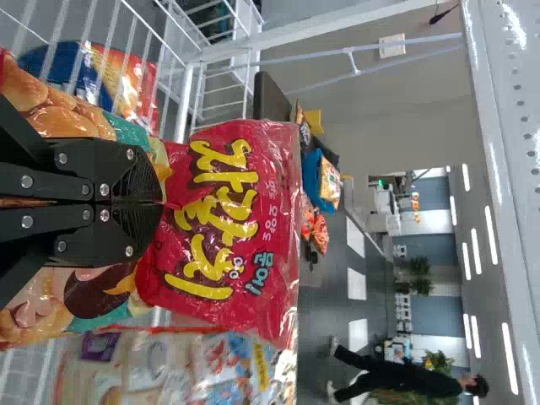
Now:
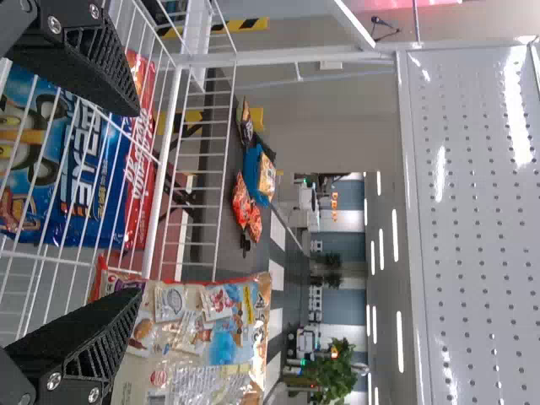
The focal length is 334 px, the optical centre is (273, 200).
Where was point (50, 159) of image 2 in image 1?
hidden
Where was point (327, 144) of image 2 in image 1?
[396, 140]
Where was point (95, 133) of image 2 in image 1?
hidden
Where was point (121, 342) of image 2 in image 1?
out of view
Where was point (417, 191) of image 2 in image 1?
[509, 182]
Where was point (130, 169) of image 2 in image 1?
hidden
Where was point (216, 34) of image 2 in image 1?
hidden
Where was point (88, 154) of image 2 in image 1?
hidden
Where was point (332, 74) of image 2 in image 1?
[393, 61]
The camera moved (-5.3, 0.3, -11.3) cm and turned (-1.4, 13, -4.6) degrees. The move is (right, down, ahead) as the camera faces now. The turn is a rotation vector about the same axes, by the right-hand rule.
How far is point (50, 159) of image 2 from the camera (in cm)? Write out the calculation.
Same point in image 1: hidden, so can't triangulate
Estimated depth ≈ 38.8 cm
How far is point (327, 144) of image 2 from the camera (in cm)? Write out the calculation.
Same point in image 1: (396, 140)
Lens distortion: small
With the camera's turn undone = (396, 140) rotated by (1.4, -13, 4.6) degrees = (320, 142)
Shift in x = 320 - 327 = -7 px, too small to triangulate
Estimated depth ≈ 196.6 cm
